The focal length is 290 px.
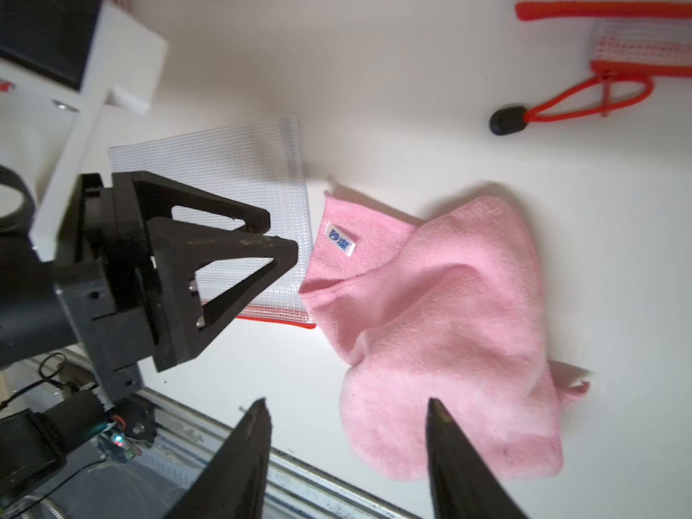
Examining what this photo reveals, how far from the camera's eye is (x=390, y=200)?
0.218m

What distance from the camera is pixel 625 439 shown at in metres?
0.205

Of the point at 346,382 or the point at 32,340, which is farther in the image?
the point at 346,382

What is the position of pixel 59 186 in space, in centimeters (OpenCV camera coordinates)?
(-10.5, -2.5, 10.4)

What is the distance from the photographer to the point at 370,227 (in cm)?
22.6

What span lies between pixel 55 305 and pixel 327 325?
0.550 ft

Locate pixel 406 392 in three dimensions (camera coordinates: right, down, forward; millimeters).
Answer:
(40, 82, 192)

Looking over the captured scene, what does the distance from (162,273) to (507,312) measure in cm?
18.3

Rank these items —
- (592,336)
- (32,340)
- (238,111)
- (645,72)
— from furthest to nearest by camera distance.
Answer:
(238,111)
(592,336)
(645,72)
(32,340)

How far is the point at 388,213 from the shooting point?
0.722 feet

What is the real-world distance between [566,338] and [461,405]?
0.085 meters

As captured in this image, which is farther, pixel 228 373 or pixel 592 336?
pixel 228 373

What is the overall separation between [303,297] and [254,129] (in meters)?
0.137

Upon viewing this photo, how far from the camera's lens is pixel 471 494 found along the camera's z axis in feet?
0.205

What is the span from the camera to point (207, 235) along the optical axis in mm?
127

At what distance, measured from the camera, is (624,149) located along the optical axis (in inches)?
6.69

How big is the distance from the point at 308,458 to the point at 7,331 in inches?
11.03

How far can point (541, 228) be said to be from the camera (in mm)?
191

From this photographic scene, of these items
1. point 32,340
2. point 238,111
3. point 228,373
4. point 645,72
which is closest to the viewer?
point 32,340

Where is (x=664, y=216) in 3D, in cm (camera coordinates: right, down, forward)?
(18.4, -2.3, 17.1)

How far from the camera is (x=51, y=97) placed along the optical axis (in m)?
0.099

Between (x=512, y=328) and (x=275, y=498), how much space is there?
1.099 ft

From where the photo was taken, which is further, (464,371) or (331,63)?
(331,63)
